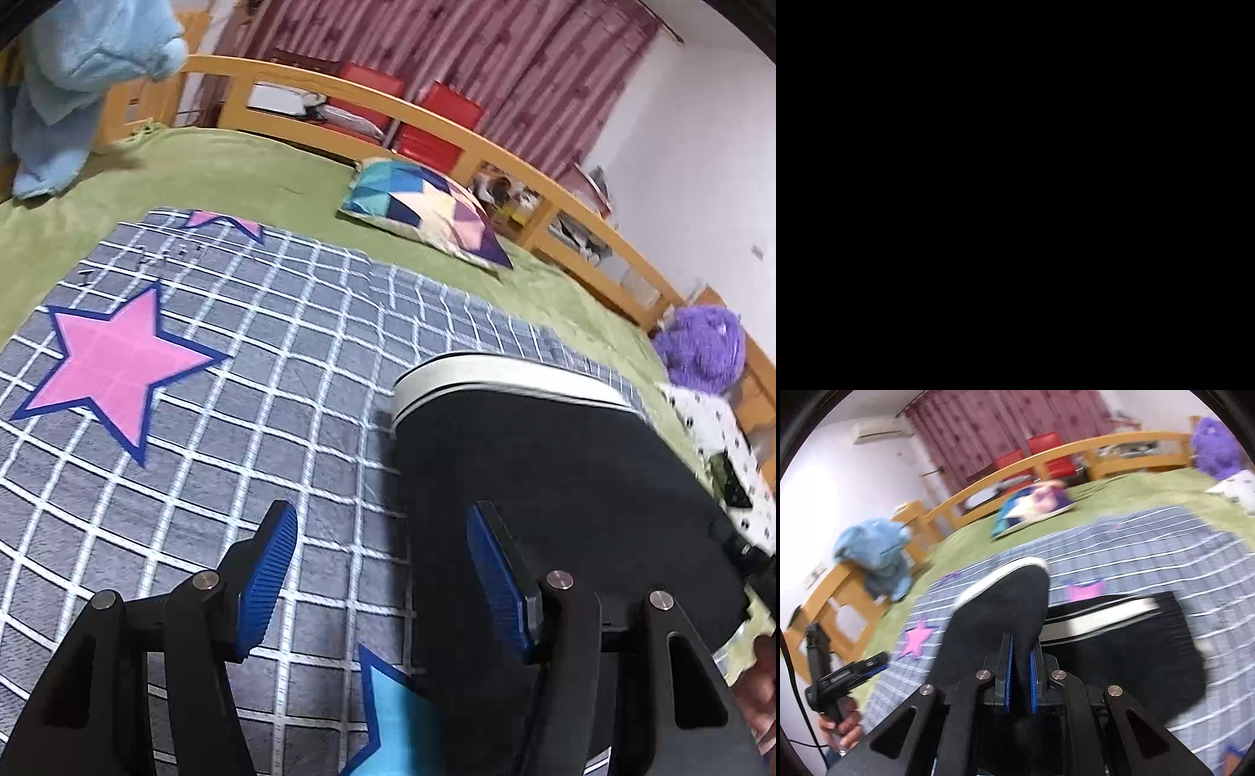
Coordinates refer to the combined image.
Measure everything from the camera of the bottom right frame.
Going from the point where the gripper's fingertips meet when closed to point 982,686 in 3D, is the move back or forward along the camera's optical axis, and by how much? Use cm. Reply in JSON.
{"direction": "back", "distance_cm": 5.8}

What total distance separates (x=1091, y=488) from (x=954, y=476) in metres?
2.122

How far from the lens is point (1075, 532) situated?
0.478 metres

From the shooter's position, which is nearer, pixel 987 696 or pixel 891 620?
pixel 987 696

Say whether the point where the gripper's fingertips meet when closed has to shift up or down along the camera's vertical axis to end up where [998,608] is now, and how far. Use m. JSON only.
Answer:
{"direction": "up", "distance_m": 0.022}

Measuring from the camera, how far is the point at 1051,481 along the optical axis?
29.54 inches

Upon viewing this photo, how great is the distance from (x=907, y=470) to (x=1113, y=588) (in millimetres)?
2557

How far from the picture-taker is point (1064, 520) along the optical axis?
59.0 centimetres

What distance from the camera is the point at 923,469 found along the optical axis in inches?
72.52

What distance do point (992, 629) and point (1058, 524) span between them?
0.527 metres

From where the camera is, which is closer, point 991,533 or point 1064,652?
point 1064,652

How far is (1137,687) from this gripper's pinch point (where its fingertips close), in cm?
14.0

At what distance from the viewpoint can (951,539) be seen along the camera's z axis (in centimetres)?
106.6

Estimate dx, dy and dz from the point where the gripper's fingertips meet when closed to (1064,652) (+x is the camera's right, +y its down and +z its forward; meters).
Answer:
(0.056, 0.043, 0.097)

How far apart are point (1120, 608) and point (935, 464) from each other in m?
2.827

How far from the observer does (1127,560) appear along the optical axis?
31.4 cm

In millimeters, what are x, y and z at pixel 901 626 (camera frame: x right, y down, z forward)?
(-439, 126, 569)

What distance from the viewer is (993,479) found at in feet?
2.872

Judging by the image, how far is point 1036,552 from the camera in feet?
1.621

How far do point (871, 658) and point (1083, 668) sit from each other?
0.287 meters

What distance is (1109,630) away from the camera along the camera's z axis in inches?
8.47

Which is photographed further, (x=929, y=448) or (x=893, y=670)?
(x=929, y=448)

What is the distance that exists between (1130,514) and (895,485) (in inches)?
87.86

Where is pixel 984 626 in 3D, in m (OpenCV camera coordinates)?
(-0.032, 0.030, 0.157)

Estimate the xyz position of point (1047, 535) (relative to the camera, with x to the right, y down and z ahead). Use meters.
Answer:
(0.082, -0.175, 0.543)

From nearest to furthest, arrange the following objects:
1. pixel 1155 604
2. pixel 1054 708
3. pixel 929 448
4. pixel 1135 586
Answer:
pixel 1054 708, pixel 1155 604, pixel 1135 586, pixel 929 448

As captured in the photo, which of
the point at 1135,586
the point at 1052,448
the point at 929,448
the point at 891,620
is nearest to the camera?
the point at 1135,586
